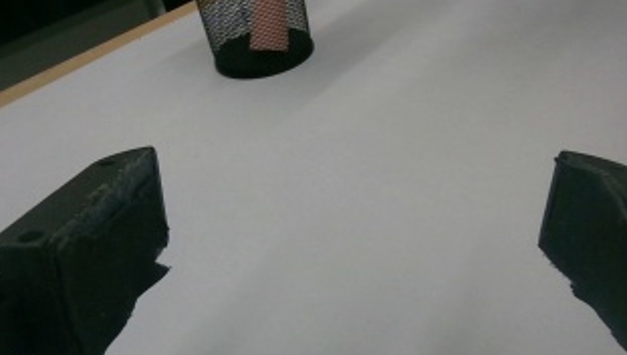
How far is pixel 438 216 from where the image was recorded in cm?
20.0

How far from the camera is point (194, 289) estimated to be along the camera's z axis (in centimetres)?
19.0

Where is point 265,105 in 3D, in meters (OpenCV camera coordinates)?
(-0.033, -0.050, 0.307)

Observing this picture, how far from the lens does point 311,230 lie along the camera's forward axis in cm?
20.7

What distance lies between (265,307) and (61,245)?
0.394 feet

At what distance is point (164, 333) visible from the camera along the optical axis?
0.17 meters

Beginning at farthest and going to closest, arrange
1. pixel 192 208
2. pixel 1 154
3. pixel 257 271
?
pixel 1 154
pixel 192 208
pixel 257 271

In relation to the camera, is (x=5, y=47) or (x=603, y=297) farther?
(x=5, y=47)

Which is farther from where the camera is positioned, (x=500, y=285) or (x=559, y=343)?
(x=500, y=285)

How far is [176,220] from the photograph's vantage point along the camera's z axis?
228mm

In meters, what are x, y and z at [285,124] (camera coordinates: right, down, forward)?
(-0.018, -0.034, 0.284)

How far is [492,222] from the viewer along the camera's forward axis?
192mm

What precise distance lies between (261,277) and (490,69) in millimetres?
214

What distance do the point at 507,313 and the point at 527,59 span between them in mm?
209

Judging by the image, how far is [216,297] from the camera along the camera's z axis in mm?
185

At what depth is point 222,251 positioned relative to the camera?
20.6cm

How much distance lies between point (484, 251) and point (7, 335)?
165 millimetres

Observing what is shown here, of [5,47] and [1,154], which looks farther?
[5,47]

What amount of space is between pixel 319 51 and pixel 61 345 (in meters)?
0.32

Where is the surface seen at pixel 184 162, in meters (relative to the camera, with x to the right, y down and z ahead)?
(-0.079, -0.009, 0.269)

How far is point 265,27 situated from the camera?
32.2 cm

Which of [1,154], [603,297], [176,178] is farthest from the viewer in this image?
[1,154]

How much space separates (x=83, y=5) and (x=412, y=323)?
6.147ft
